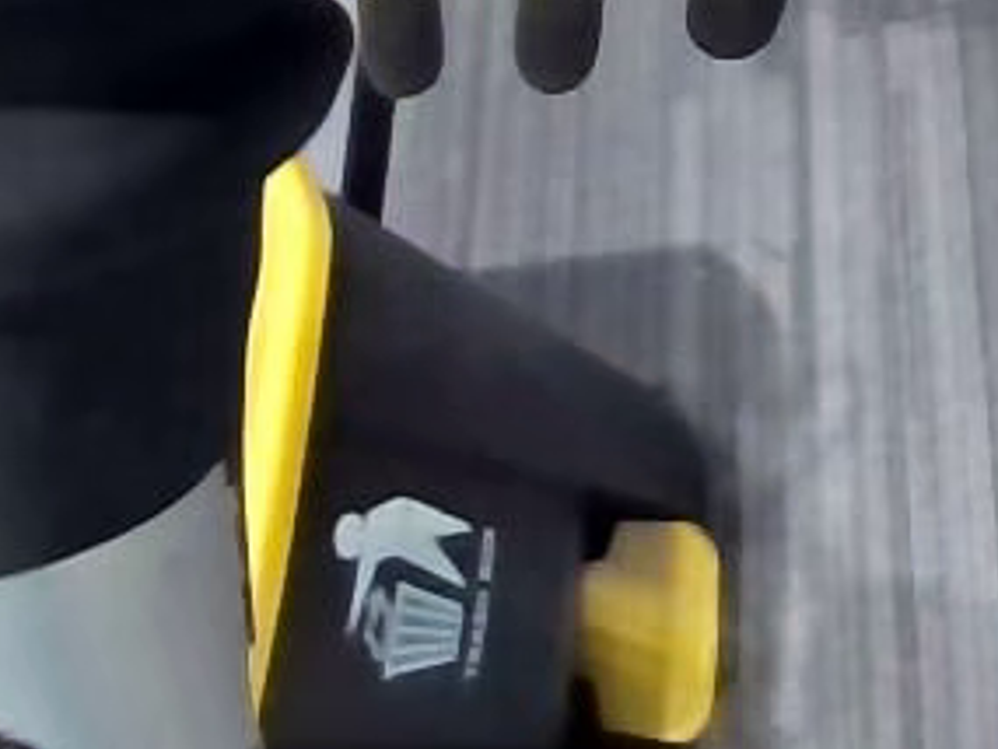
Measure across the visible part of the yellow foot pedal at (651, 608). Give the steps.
True size ≈ 12.8 cm
Opposite edges: (651, 523), (651, 740)
Size in the image = 740 - 523 = 217 px
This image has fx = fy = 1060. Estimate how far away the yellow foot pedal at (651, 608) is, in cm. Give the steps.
Distance from the camera = focal length · true size / size in the image = 1060 · 12.8 / 217 = 62.5 cm
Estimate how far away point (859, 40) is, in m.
0.75
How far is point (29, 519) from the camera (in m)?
0.06
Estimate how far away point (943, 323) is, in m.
0.65
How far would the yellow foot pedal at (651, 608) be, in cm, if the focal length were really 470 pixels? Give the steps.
Distance from the camera = focal length · true size / size in the image = 470 · 12.8 / 217 = 27.7 cm
